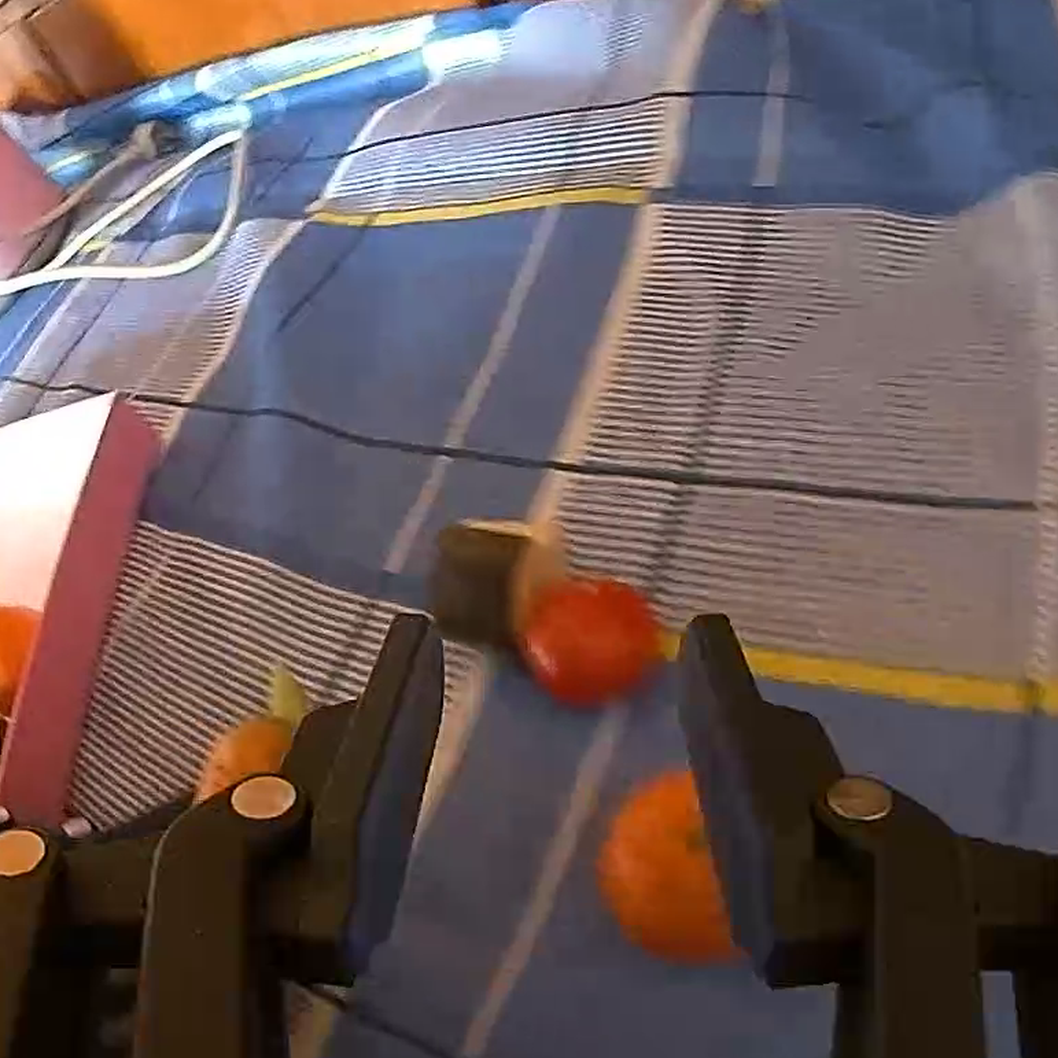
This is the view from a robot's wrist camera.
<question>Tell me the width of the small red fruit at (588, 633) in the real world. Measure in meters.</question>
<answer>0.030 meters</answer>
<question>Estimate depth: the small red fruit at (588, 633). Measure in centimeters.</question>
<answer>18.2 centimeters</answer>
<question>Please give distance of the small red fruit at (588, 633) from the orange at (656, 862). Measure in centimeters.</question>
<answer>5.8 centimeters</answer>
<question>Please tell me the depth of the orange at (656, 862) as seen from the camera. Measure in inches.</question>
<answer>5.3 inches</answer>
